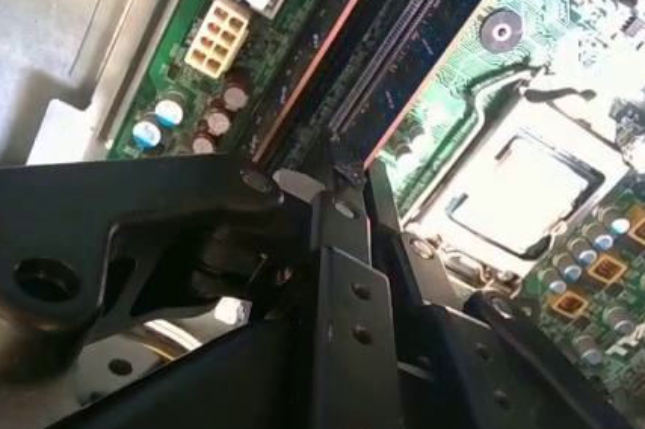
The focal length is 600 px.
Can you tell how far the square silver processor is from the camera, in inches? 7.4 inches
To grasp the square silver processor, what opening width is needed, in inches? 2.2 inches
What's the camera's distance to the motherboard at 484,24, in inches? 6.5 inches
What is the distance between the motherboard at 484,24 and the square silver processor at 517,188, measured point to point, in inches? 2.1 inches
